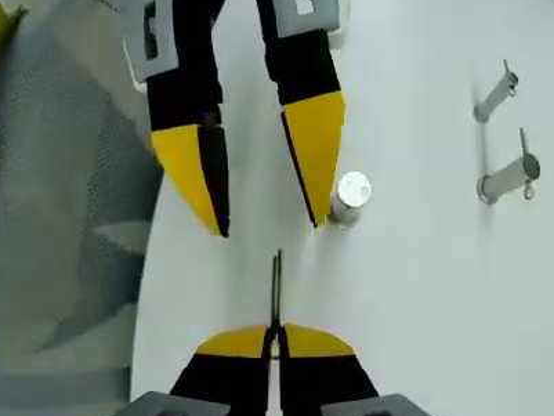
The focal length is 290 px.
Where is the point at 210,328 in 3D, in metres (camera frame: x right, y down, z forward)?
(-0.050, 0.093, 0.210)

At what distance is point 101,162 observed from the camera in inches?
9.05

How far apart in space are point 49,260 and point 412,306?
0.281 metres

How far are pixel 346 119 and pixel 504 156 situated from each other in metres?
0.155

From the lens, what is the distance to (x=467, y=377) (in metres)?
0.172

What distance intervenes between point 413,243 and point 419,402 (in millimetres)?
131

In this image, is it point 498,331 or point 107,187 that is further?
point 107,187

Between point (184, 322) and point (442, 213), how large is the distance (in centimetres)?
22.1

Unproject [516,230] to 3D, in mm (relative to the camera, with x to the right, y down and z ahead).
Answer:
(207, 21, 191)

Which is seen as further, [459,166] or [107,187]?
[107,187]

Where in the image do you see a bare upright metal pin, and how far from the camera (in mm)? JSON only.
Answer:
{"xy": [348, 198], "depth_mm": 155}

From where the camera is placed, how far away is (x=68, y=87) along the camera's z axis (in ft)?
0.607

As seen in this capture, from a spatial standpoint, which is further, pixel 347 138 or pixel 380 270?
pixel 347 138

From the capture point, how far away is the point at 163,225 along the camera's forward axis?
9.14 inches

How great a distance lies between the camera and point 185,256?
8.83 inches

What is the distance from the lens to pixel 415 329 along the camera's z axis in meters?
0.190

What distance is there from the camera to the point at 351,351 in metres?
0.085

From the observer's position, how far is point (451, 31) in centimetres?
23.8

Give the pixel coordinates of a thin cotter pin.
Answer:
[278,285]
